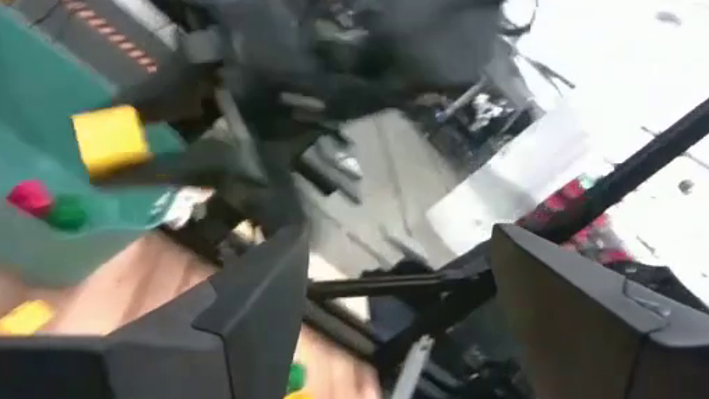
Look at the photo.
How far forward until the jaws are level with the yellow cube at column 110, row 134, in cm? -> 14.6 cm
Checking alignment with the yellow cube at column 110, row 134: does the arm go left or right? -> left
